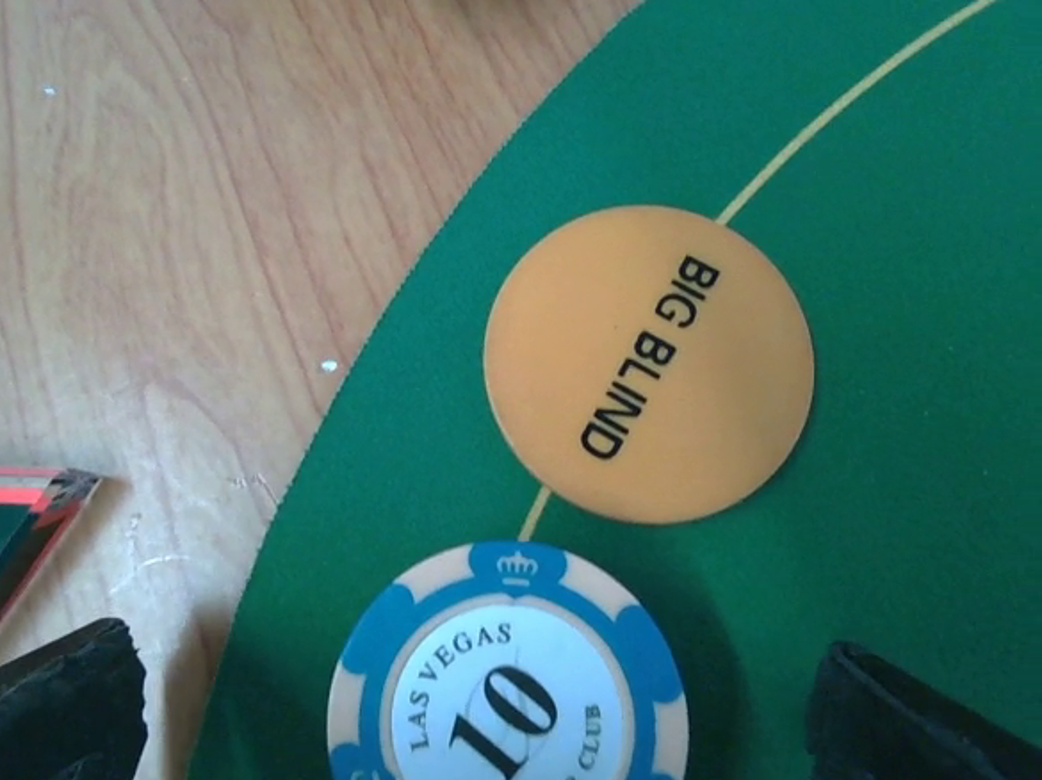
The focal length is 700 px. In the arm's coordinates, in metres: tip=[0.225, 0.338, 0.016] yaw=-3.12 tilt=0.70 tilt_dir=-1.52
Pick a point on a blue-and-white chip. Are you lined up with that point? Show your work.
Blue-and-white chip: pixel (504, 716)
Spot straight below the gripper: (482, 661)
Offset right in the image ~ 0.003 m
Offset up in the image ~ -0.003 m
Image right, in the arm's axes = (cos(yaw), sin(yaw)) = (cos(-3.12), sin(-3.12)) = (-1.000, -0.022)
Image up, in the arm's axes = (-sin(yaw), cos(yaw)) = (0.022, -1.000)
Move = offset right * image right + offset up * image up = 0.003 * (-1.000, -0.022) + (-0.003) * (0.022, -1.000) = (-0.003, 0.003) m
New position = tip + move = (0.225, 0.338) + (-0.003, 0.003) = (0.222, 0.341) m
Distance to move = sqrt((-0.003)**2 + 0.003**2) = 0.004 m
Lined up (within 0.02 m)? 0.004 < 0.02, so yes
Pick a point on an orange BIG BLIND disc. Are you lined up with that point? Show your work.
Orange BIG BLIND disc: pixel (647, 346)
Spot straight below the gripper: (482, 661)
Offset right in the image ~ 0.025 m
Offset up in the image ~ 0.045 m
Image right, in the arm's axes = (cos(yaw), sin(yaw)) = (cos(-3.12), sin(-3.12)) = (-1.000, -0.022)
Image up, in the arm's axes = (-sin(yaw), cos(yaw)) = (0.022, -1.000)
Move = offset right * image right + offset up * image up = 0.025 * (-1.000, -0.022) + 0.045 * (0.022, -1.000) = (-0.024, -0.046) m
New position = tip + move = (0.225, 0.338) + (-0.024, -0.046) = (0.201, 0.292) m
Distance to move = sqrt((-0.024)**2 + (-0.046)**2) = 0.052 m
Lined up (within 0.02 m)? 0.052 >= 0.02, so no
